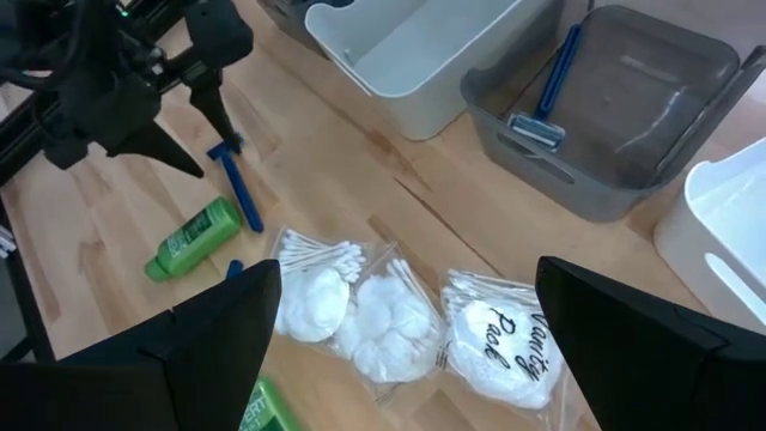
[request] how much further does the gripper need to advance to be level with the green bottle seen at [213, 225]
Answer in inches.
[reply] 9.1
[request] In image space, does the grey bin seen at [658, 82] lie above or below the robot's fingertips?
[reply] above
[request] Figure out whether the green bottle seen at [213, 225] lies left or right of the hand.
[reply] left
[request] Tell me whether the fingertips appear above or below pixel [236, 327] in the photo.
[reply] above
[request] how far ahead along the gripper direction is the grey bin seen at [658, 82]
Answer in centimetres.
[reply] 22.3
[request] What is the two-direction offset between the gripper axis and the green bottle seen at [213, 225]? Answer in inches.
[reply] left: 6.4 and down: 3.1
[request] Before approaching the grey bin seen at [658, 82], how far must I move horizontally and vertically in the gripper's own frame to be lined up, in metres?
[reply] right: 0.206 and up: 0.046
